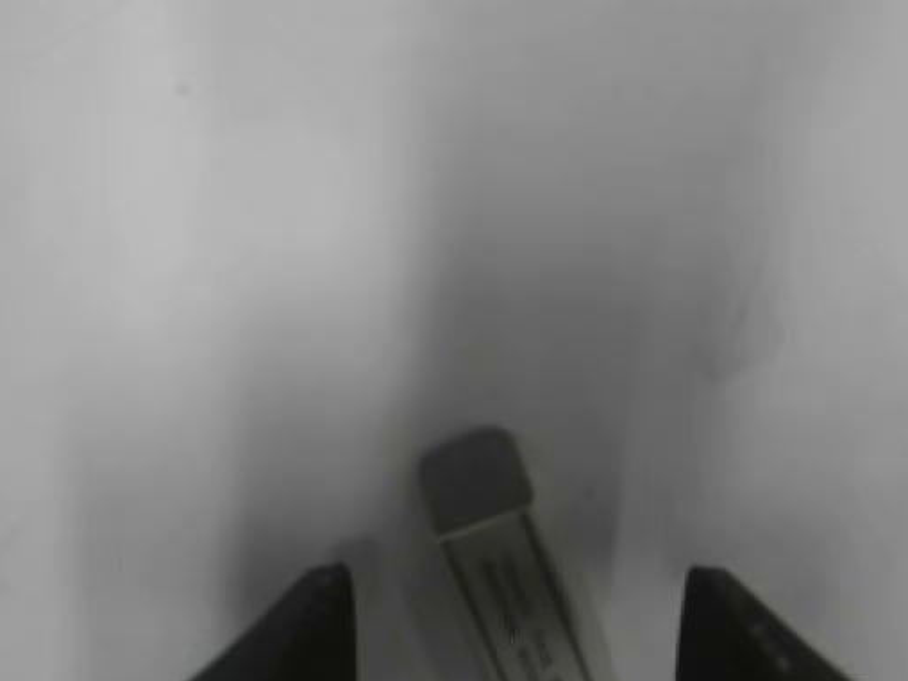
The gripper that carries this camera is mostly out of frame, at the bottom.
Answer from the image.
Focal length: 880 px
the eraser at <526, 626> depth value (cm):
13
